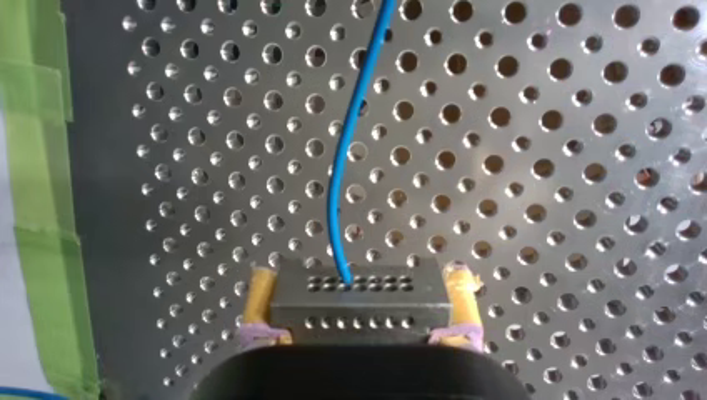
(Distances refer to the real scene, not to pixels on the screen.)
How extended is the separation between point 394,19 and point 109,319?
22.9cm

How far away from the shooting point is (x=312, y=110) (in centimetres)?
22.4

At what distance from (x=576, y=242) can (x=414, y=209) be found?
0.07 meters

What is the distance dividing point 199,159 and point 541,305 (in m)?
0.17

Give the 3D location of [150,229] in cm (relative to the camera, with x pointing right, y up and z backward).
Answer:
(-10.7, -0.8, -26.4)

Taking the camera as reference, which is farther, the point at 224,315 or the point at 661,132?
the point at 224,315

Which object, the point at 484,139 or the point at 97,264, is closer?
the point at 484,139

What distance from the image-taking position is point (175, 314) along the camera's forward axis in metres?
0.28

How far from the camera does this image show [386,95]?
0.21m

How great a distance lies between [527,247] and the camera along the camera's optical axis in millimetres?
227

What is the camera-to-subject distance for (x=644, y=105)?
0.627 feet

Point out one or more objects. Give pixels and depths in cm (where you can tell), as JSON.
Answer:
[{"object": "table", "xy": [541, 167], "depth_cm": 21.2}, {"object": "connector", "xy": [359, 315]}]

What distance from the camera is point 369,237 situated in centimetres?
23.7

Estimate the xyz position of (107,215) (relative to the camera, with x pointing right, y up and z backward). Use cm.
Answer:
(-13.1, -0.1, -26.7)

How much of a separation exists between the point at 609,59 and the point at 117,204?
0.779 feet

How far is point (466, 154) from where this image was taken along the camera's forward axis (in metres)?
0.21

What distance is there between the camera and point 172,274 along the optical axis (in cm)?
27.3
